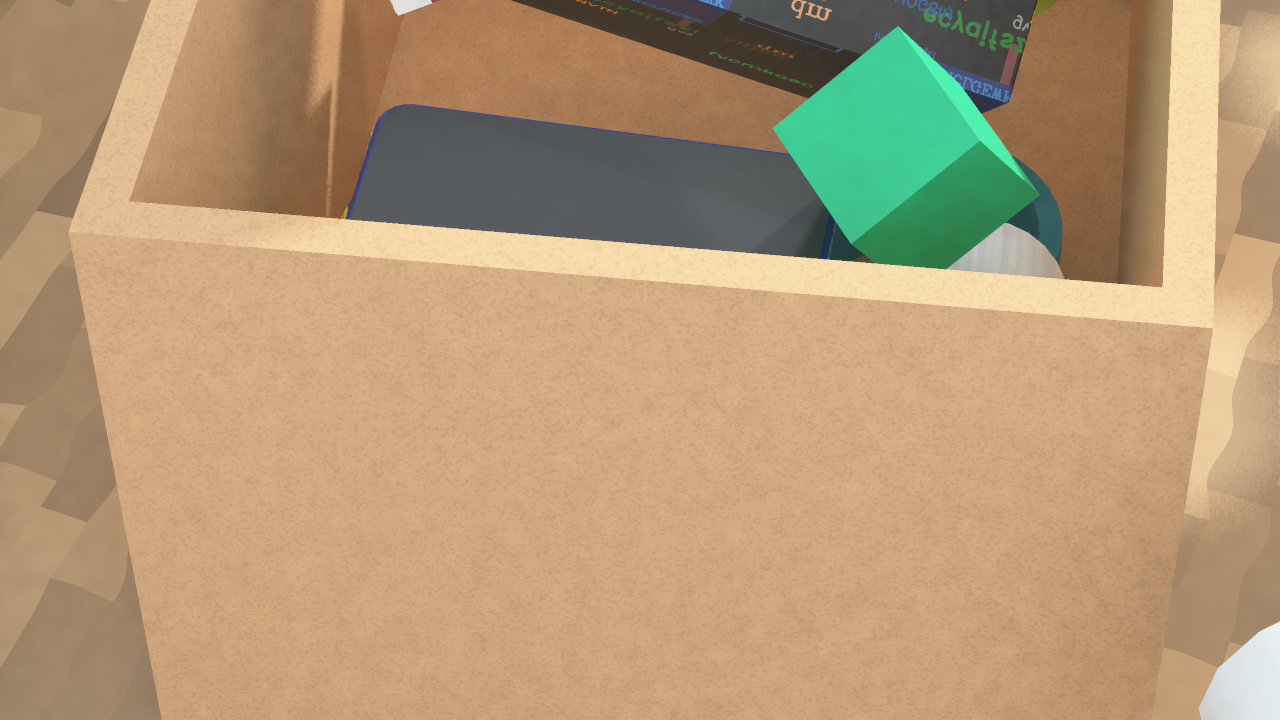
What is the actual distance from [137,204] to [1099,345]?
257 millimetres

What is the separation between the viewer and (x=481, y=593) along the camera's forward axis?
3.207 ft

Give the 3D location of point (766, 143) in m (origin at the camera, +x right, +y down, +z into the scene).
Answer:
(0.046, -0.079, 1.228)

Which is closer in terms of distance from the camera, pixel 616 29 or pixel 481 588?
pixel 481 588

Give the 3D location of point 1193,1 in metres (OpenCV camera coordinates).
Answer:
(0.156, -0.101, 0.948)

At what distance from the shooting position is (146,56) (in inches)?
36.92

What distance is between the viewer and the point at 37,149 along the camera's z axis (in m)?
1.236

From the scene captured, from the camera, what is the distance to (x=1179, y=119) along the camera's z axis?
914 millimetres

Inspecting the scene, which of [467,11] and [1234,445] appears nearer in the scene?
[1234,445]

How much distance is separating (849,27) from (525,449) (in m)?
0.220

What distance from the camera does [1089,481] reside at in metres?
0.908

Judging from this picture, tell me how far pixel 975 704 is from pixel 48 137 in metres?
0.445

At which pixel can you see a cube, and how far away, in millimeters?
(905, 158), 945 millimeters

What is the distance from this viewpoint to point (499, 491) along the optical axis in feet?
3.095

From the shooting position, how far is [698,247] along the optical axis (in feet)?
3.259

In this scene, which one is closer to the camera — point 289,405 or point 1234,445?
point 289,405

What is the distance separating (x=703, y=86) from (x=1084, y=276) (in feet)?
0.546

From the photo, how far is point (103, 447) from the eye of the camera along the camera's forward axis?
113.4cm
